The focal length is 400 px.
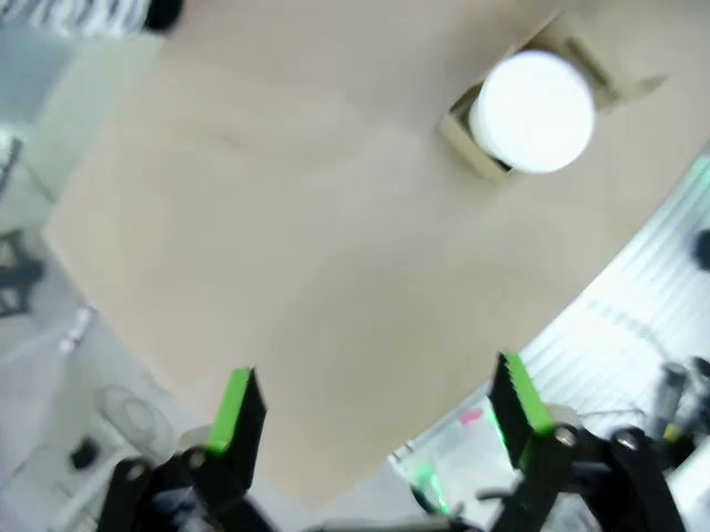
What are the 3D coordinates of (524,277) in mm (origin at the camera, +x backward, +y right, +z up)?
(-449, 201, -7)

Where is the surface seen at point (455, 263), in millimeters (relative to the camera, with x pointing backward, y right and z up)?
(-455, 116, 10)

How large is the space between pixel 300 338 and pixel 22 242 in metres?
1.976

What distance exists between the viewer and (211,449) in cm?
9.3

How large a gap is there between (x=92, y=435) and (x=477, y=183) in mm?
2265

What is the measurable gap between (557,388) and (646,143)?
0.424m

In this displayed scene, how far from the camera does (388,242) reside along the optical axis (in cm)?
45.9

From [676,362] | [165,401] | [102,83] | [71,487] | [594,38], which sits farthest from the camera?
[71,487]

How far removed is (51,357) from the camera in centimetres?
167.8

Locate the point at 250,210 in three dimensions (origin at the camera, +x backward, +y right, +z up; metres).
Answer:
(-0.468, -0.125, 0.074)

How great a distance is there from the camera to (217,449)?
93 millimetres

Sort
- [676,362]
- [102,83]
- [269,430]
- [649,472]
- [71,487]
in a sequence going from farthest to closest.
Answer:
[71,487] → [102,83] → [676,362] → [269,430] → [649,472]

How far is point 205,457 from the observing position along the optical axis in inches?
3.55

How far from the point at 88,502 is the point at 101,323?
1289mm

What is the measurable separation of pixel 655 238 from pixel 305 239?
0.581 m

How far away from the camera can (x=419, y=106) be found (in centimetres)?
42.6

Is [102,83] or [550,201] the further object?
[102,83]

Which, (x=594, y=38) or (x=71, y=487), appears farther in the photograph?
(x=71, y=487)

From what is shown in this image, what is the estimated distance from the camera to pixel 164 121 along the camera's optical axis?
1.500 feet

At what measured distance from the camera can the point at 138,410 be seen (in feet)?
5.446

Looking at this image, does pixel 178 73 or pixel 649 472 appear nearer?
pixel 649 472

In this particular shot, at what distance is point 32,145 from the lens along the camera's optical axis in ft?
4.754

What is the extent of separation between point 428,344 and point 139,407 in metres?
1.715
